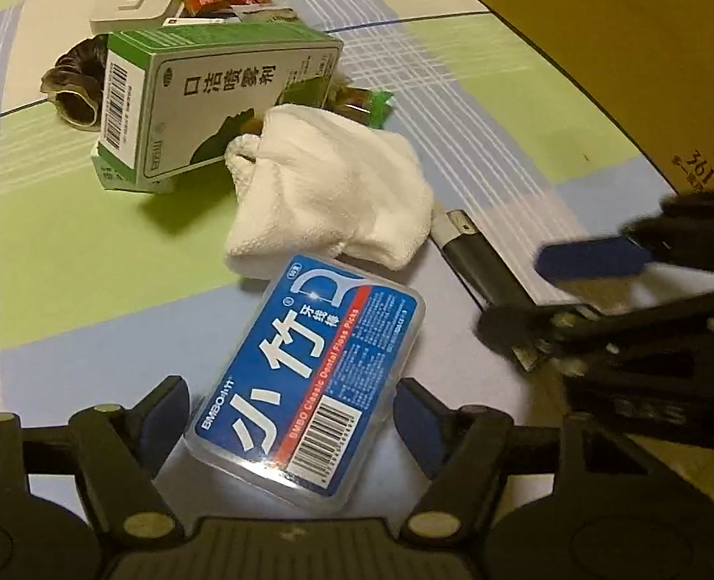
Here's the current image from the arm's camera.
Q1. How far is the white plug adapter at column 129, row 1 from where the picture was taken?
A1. About 25.4 centimeters from the camera.

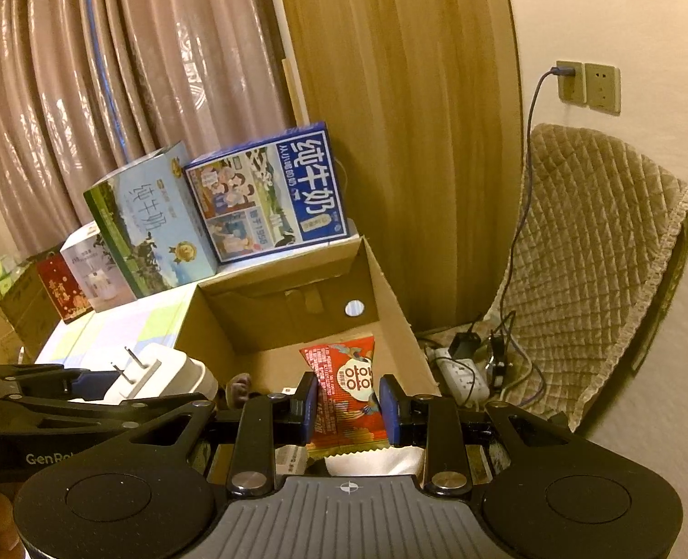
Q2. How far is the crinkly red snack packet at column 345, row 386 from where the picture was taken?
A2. About 13.7 centimeters from the camera.

